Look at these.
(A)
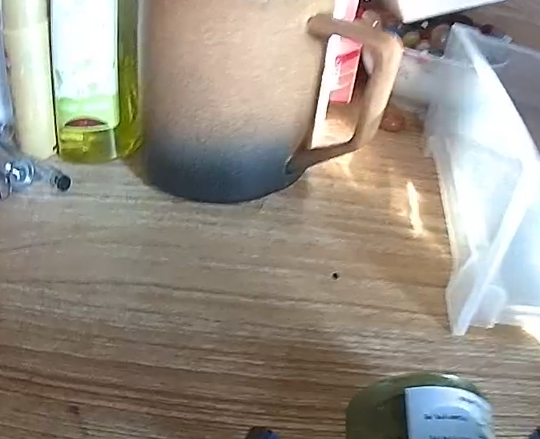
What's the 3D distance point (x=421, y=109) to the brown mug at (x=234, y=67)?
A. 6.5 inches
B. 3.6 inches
A.
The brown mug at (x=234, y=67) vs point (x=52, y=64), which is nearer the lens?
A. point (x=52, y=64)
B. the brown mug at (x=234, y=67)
B.
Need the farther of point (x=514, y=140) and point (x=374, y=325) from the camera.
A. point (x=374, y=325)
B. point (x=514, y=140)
A.
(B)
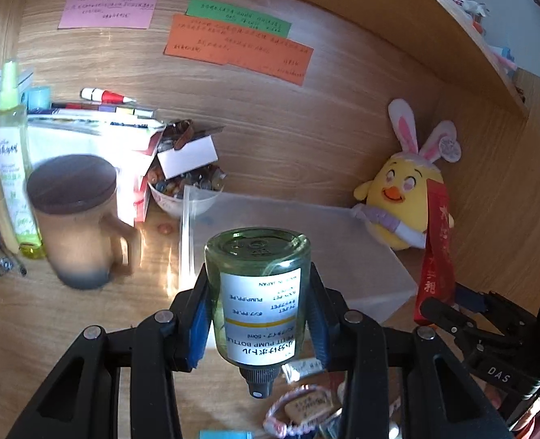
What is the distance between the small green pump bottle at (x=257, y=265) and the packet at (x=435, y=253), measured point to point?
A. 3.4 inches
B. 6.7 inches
B.
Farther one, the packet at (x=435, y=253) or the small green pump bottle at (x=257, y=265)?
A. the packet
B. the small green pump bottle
A.
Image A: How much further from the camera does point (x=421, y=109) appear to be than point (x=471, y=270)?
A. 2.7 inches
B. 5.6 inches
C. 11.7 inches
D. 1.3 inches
B.
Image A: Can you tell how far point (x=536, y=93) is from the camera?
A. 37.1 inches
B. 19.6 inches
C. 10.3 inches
C.
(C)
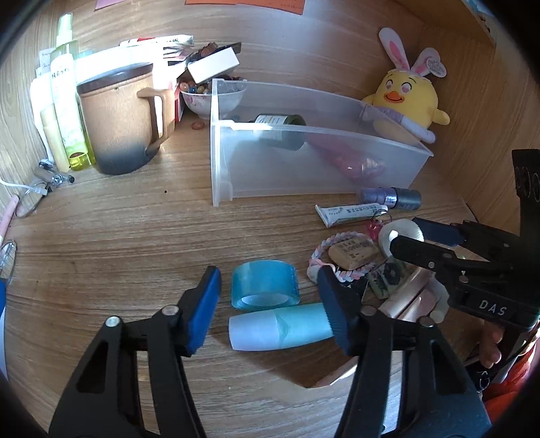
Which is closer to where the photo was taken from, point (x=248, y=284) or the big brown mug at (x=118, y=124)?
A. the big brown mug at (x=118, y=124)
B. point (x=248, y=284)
B.
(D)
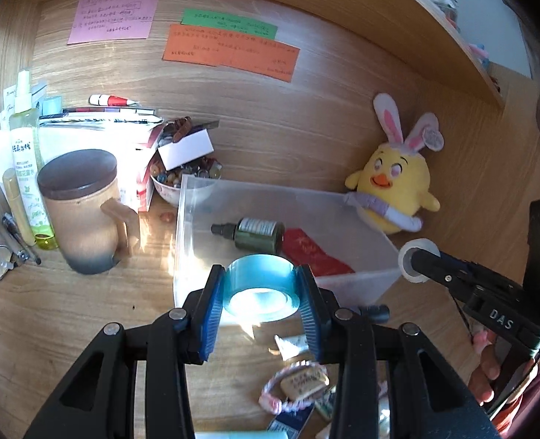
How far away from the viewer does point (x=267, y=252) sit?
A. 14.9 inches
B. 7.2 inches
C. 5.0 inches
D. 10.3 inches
D.
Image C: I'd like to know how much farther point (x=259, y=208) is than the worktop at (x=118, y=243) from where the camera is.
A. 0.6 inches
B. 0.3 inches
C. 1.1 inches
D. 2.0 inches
D.
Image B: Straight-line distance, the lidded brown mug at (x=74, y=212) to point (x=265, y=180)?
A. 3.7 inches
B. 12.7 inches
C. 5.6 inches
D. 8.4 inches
B.
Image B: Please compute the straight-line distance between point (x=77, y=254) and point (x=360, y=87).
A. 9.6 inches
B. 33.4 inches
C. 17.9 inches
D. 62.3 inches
C.
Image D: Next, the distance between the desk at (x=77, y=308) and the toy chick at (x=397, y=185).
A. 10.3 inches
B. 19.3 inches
B.
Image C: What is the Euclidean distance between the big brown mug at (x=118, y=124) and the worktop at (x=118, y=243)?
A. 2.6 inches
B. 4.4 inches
B.
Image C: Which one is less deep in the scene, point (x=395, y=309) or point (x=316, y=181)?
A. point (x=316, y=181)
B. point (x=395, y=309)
B.
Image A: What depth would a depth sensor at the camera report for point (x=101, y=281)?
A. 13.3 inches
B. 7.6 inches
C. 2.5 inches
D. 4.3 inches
B.
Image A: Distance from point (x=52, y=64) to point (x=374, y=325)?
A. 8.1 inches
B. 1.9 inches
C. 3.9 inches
A.
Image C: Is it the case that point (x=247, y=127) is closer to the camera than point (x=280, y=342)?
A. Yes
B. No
B.
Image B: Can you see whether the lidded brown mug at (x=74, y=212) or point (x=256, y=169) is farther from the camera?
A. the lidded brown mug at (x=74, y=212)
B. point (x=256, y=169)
B.
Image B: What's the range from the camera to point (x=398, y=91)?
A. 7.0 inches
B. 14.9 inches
B.
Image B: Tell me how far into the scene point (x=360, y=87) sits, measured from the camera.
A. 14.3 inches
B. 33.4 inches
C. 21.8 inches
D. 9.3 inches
A.
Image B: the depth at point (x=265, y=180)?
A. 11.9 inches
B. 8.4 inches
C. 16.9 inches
C.
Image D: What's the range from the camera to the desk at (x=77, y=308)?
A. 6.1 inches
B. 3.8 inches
A.
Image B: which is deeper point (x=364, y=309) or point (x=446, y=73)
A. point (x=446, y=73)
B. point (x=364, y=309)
A.
